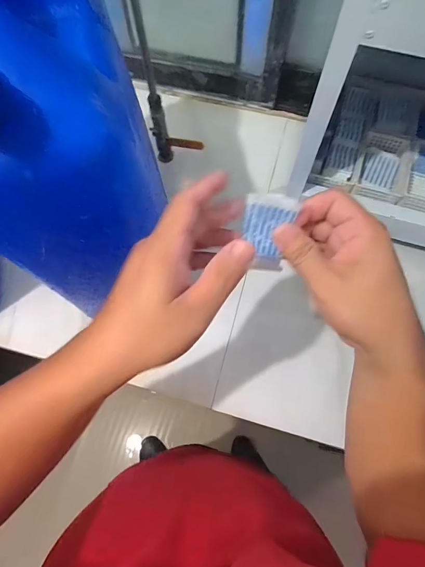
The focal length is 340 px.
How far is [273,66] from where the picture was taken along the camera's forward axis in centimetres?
63.7

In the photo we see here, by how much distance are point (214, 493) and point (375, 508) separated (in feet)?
0.538

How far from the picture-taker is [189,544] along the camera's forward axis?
11.23 inches

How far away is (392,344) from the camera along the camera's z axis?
242 mm

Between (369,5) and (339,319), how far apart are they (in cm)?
28.2

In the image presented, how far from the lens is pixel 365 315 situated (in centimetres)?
24.4

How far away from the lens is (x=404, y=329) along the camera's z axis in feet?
0.791

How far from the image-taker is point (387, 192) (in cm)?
54.2

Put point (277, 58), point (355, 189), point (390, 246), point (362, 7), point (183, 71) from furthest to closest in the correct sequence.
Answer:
point (183, 71), point (277, 58), point (355, 189), point (362, 7), point (390, 246)

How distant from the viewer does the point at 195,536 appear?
29.4cm

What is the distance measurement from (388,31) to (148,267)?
314mm

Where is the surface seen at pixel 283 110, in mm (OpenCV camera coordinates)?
(151, -367, 714)

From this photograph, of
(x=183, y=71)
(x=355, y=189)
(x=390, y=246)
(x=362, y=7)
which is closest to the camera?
(x=390, y=246)

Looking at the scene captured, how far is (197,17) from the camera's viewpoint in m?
0.591

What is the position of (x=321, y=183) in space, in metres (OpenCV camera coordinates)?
(0.178, -0.164, 0.550)

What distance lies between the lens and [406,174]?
0.553 m

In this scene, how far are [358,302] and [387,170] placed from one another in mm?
428

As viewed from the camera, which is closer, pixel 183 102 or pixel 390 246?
pixel 390 246

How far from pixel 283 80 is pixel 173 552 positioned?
2.540 ft

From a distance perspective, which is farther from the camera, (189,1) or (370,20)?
(189,1)

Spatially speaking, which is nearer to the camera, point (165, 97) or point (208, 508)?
point (208, 508)

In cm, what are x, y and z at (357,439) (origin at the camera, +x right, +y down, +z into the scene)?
(13.0, 14.0, 30.2)

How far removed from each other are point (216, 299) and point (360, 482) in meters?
0.224
